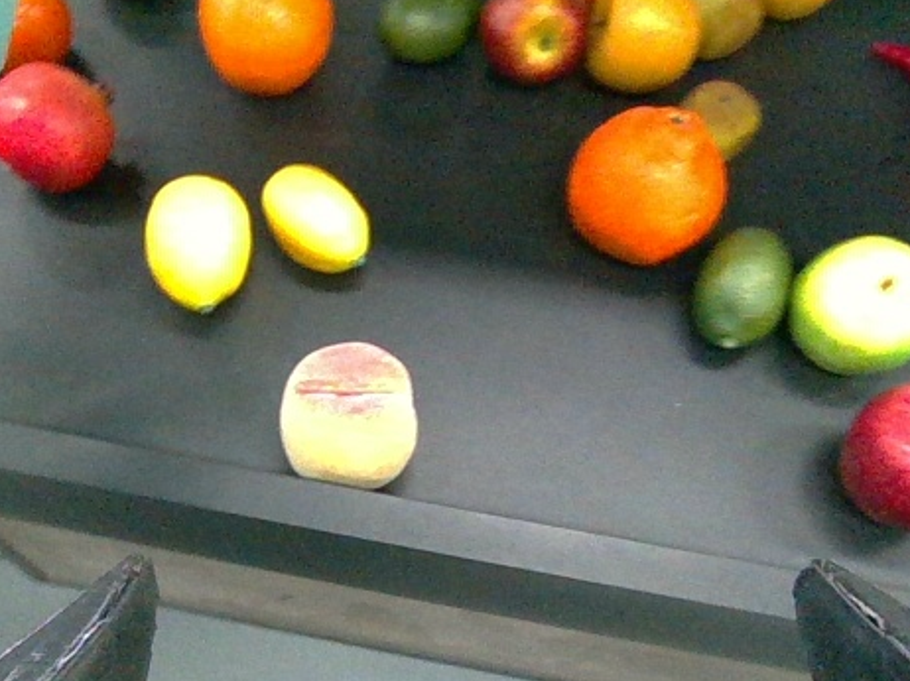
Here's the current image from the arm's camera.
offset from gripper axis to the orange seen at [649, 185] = Right 14 cm; down 5 cm.
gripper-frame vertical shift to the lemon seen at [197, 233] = Down 7 cm.
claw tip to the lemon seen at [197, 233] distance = 41 cm.
